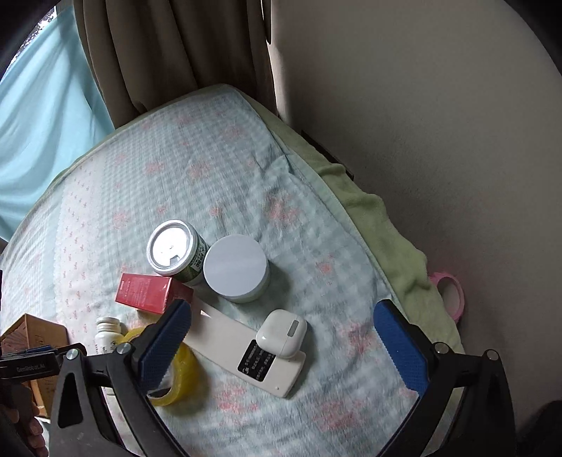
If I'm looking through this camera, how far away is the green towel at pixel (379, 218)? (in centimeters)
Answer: 26.8
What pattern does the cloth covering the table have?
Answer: It has a faded pattern of small reddish-pink motifs on a pale blue-grey background.
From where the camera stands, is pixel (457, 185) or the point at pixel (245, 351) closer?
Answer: point at pixel (245, 351)
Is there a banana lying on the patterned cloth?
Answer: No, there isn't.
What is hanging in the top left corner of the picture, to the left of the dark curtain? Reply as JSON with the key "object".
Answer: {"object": "light blue cloth"}
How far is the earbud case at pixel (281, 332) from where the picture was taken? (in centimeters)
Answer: 18.7
